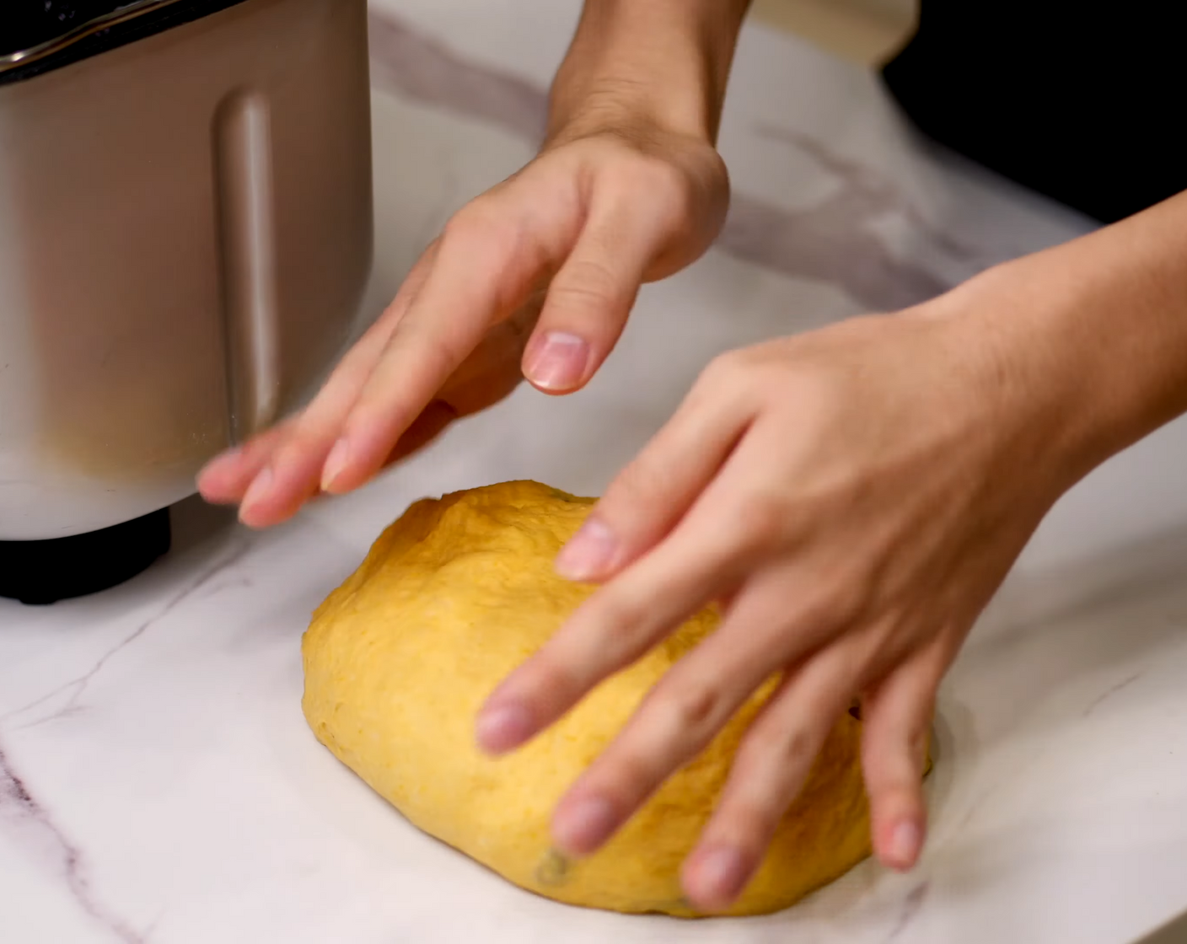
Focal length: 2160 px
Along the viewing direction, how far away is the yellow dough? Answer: 0.58 metres
